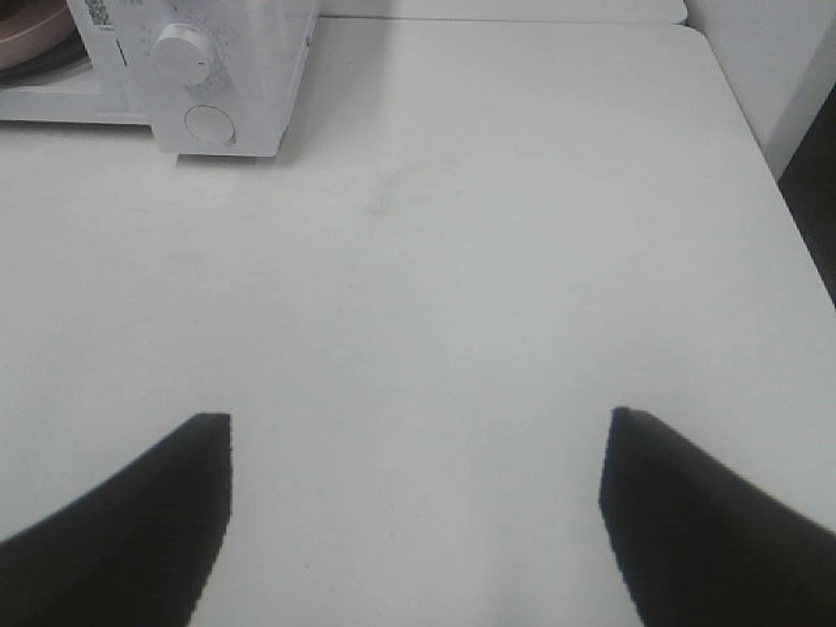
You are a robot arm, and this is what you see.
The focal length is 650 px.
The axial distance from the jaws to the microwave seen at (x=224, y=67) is 0.385m.
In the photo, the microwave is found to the left of the gripper.
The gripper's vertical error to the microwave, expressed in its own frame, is 0.053m up.
